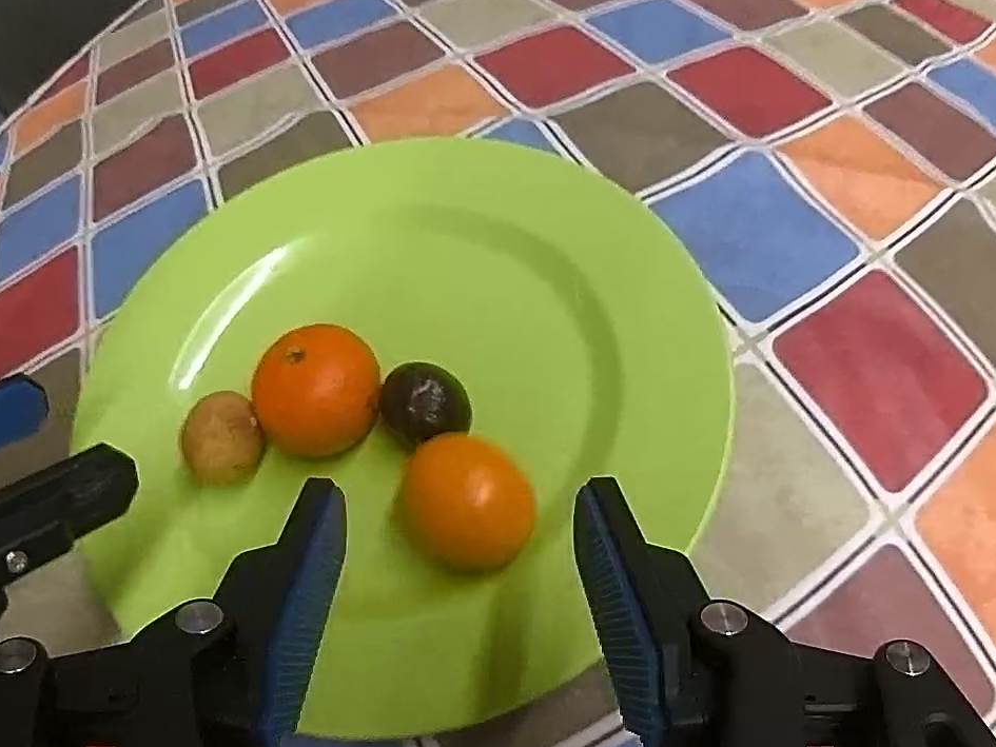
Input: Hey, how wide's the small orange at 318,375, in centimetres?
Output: Looks like 3.9 centimetres.
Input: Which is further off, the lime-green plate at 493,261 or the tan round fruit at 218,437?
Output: The more distant is the lime-green plate.
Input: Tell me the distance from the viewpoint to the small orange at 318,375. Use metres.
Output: Roughly 0.183 metres from the viewpoint.
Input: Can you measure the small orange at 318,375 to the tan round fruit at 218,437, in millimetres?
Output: Best guess: 36 millimetres.
